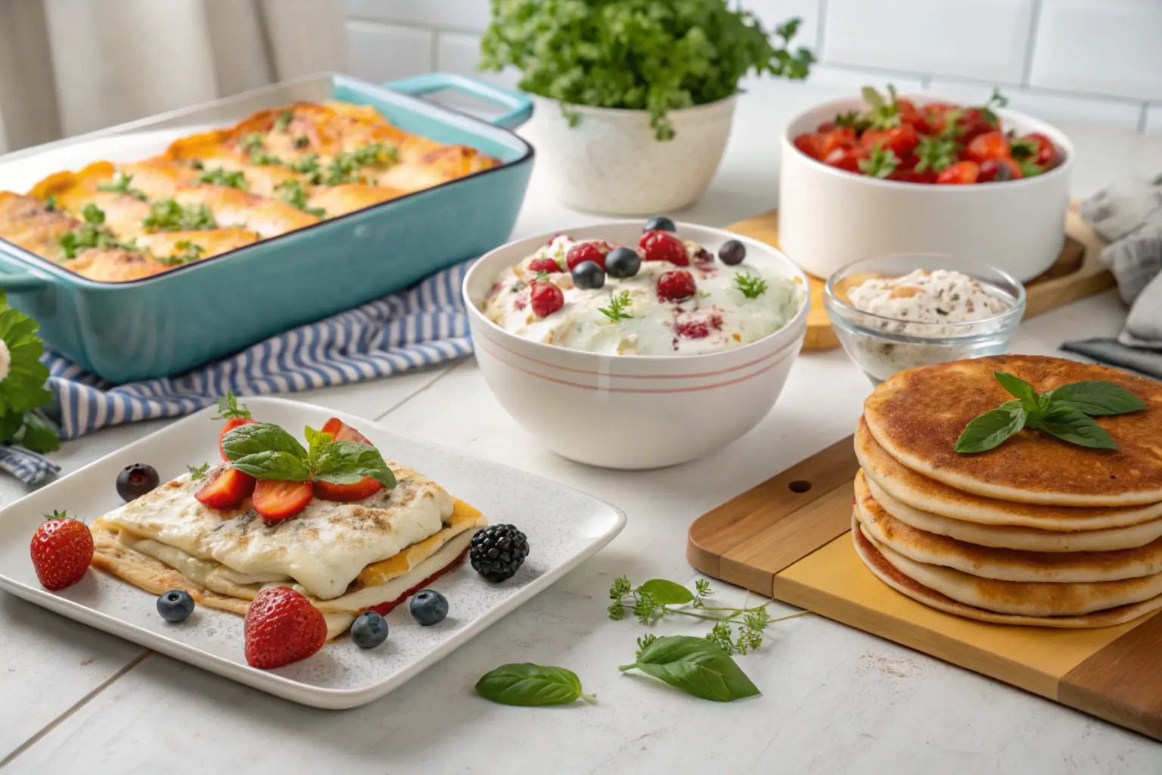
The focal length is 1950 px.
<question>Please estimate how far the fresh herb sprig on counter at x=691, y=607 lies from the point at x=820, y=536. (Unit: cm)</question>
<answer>7.1 cm</answer>
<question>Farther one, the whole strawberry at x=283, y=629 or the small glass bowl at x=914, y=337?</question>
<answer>the small glass bowl</answer>
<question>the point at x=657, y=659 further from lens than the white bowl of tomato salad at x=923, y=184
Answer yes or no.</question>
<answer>no</answer>
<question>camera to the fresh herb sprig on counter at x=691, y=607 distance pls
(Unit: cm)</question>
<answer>81.7 cm</answer>
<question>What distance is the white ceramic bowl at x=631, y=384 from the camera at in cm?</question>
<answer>86.5 cm</answer>
